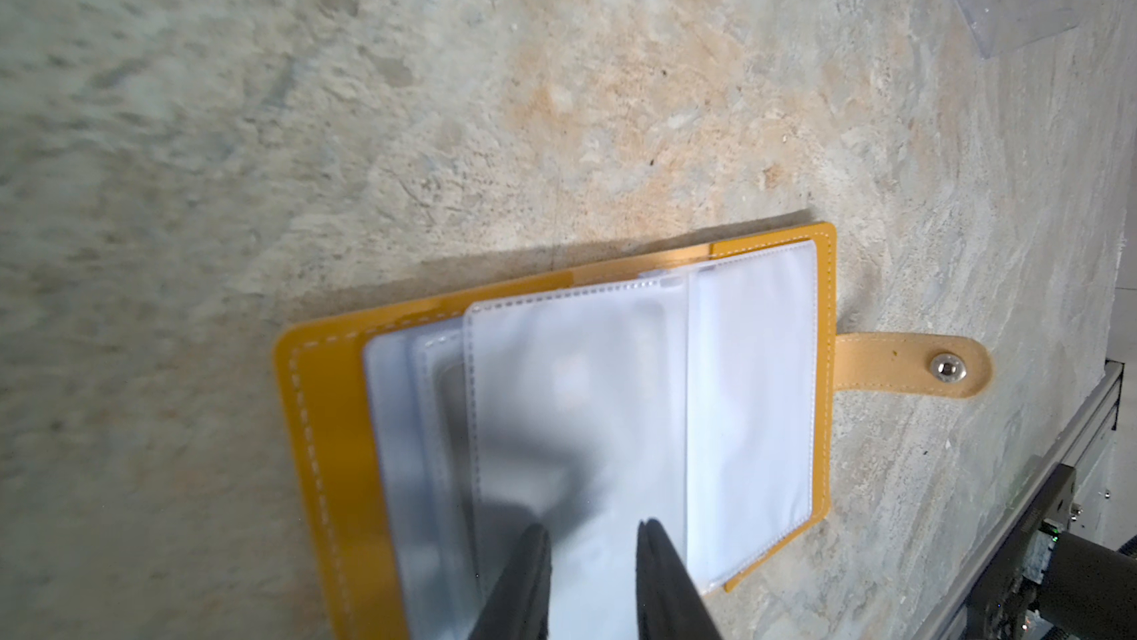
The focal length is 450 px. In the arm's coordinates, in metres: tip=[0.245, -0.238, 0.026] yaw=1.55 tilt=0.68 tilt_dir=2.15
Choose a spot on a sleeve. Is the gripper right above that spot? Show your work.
Sleeve: pixel (577, 404)
Where the gripper would land: (567, 508)
Gap right in the picture ≈ 0.002 m
Gap up in the picture ≈ 0.023 m
Picture right, in the arm's axes = (cos(yaw), sin(yaw)) = (cos(1.55), sin(1.55)) = (0.021, 1.000)
Picture up, in the arm's axes = (-sin(yaw), cos(yaw)) = (-1.000, 0.021)
Move = gap right × picture right + gap up × picture up = 0.002 × (0.021, 1.000) + 0.023 × (-1.000, 0.021) = (-0.023, 0.002) m
Target = tip + move = (0.245, -0.238) + (-0.023, 0.002) = (0.222, -0.236) m
Distance to move = √((-0.023)² + 0.002²) = 0.023 m
Lined up (within 0.02 m)? 0.023 ≥ 0.02, so no
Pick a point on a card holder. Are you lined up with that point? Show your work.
Card holder: pixel (319, 416)
Where the gripper would land: (567, 508)
Gap right in the picture ≈ -0.049 m
Gap up in the picture ≈ 0.031 m
Picture right, in the arm's axes = (cos(yaw), sin(yaw)) = (cos(1.55), sin(1.55)) = (0.021, 1.000)
Picture up, in the arm's axes = (-sin(yaw), cos(yaw)) = (-1.000, 0.021)
Move = gap right × picture right + gap up × picture up = -0.049 × (0.021, 1.000) + 0.031 × (-1.000, 0.021) = (-0.032, -0.048) m
Target = tip + move = (0.245, -0.238) + (-0.032, -0.048) = (0.213, -0.286) m
Distance to move = √((-0.032)² + (-0.048)²) = 0.058 m
Lined up (within 0.02 m)? 0.058 ≥ 0.02, so no
